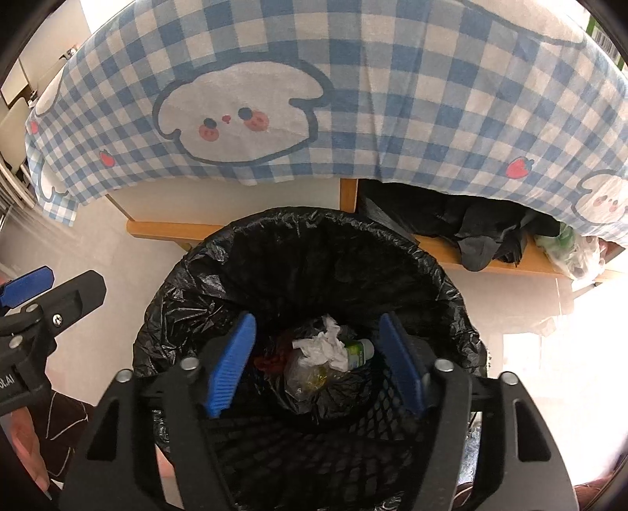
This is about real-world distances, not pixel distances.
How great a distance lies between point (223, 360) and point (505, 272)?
0.364m

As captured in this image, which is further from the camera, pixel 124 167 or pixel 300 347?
pixel 300 347

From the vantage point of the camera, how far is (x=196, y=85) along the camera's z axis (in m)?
0.101

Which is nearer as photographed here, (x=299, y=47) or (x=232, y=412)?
(x=299, y=47)

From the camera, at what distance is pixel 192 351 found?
0.691 feet

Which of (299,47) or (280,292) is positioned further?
(280,292)

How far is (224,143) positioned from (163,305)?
14.3cm

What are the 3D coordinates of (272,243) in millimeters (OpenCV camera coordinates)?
(-44, -12, 224)

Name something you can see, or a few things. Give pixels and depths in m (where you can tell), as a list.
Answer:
- black-lined trash bin (220, 275): 0.217 m
- plastic bag (573, 260)
- crumpled white tissue (326, 346): 0.325 m

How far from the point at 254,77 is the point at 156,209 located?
0.296m

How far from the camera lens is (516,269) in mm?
266

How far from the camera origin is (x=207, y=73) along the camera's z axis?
0.095m

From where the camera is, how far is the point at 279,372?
0.355 meters

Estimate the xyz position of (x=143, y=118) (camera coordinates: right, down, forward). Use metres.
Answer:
(-0.127, -0.099, 0.119)

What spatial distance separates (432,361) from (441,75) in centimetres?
12.9

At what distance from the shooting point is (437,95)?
0.311ft

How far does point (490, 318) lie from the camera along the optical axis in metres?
0.397

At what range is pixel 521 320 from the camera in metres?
0.384
